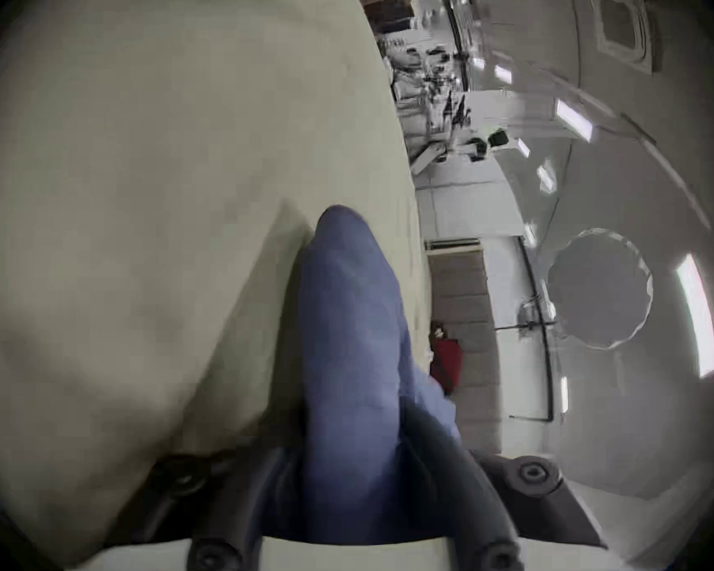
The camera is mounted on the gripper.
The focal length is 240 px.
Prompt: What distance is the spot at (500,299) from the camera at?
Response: 616.5 centimeters

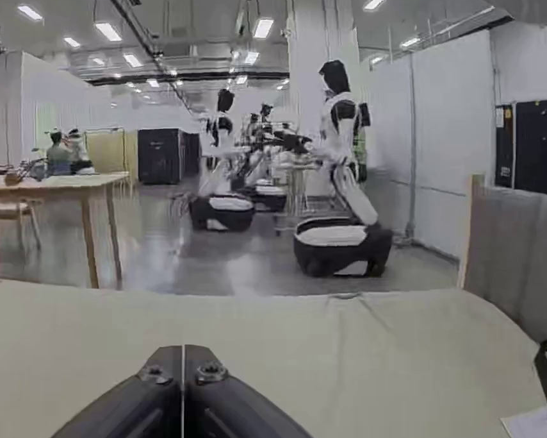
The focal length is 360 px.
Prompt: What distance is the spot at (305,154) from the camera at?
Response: 241.4 centimeters

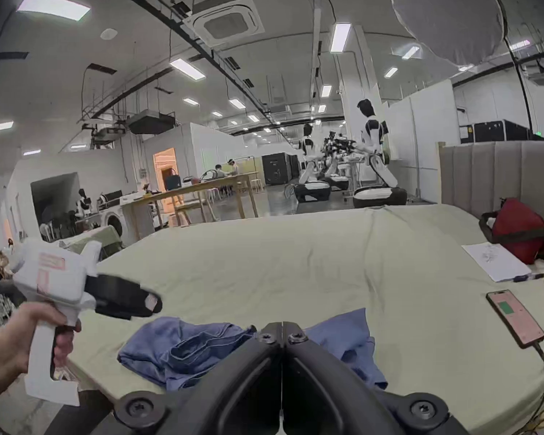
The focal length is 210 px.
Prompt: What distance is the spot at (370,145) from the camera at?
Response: 219.4 centimeters

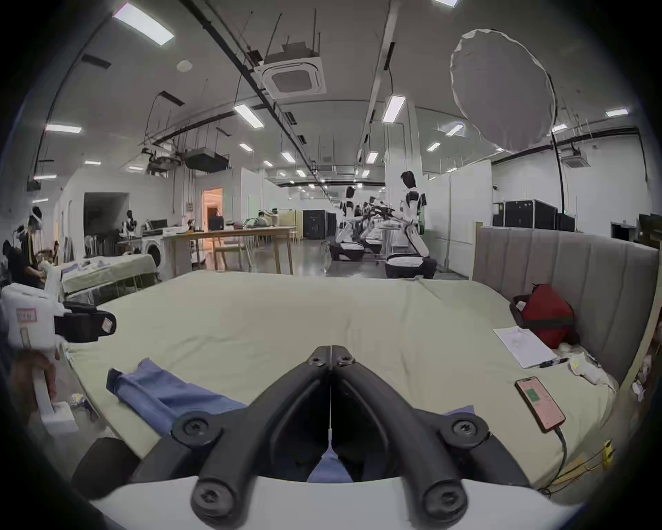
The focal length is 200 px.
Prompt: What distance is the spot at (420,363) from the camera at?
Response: 39.3 centimeters

